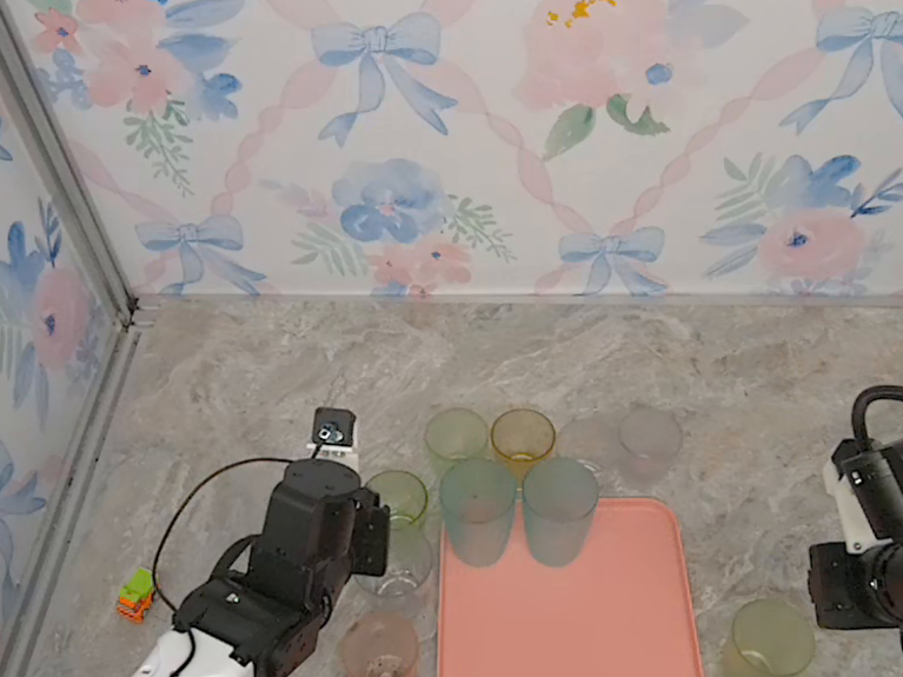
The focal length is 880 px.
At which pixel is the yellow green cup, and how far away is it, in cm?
(757, 649), 91.1 cm
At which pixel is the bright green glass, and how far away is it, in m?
(405, 490), 0.965 m
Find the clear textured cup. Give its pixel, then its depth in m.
(653, 433), 1.009 m
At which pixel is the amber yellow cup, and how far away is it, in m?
(525, 427), 1.027 m
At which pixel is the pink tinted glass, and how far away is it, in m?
(380, 655), 0.907 m
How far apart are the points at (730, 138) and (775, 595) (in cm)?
55.3
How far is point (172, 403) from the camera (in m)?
1.14
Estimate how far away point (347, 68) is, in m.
1.02
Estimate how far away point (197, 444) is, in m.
1.09
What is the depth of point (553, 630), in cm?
92.7
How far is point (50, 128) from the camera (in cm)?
104.3
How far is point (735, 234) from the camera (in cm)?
120.6
